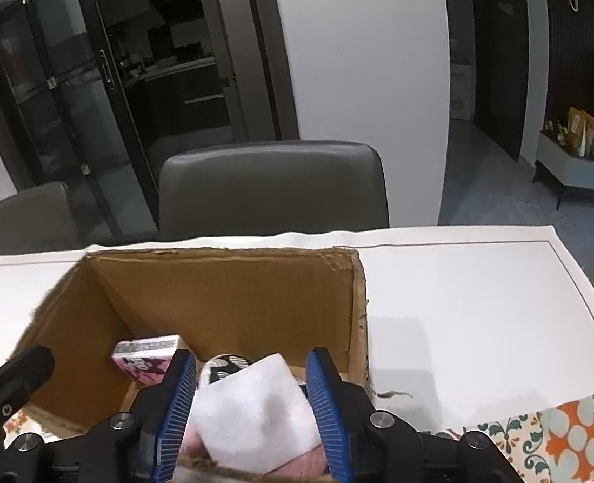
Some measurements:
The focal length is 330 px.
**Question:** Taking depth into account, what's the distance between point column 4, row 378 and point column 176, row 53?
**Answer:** approx. 365.5 centimetres

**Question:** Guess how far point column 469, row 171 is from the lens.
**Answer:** approx. 210.7 centimetres

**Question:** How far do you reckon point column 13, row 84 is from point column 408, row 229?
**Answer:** approx. 186.4 centimetres

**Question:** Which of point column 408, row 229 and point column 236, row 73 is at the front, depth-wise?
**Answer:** point column 408, row 229

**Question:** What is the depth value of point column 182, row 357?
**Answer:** approx. 10.7 centimetres

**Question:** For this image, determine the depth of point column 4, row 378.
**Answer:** approx. 8.0 centimetres

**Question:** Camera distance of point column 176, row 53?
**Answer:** approx. 292.0 centimetres

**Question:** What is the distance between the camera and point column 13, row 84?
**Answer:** approx. 108.7 centimetres

